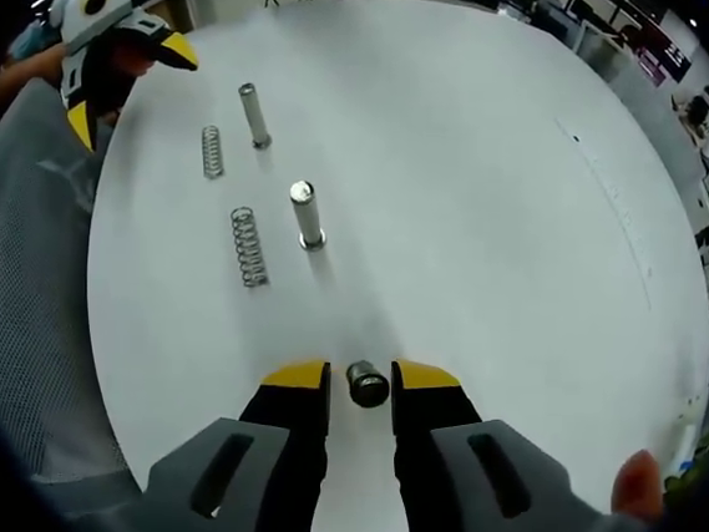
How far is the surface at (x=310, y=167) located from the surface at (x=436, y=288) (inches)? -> 4.8 inches
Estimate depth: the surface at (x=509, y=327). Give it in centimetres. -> 15.4 centimetres
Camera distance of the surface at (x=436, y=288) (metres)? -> 0.160 metres
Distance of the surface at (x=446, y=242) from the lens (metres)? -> 0.171 metres
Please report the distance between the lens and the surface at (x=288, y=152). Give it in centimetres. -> 18.6 centimetres
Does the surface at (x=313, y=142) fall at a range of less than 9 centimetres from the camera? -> no
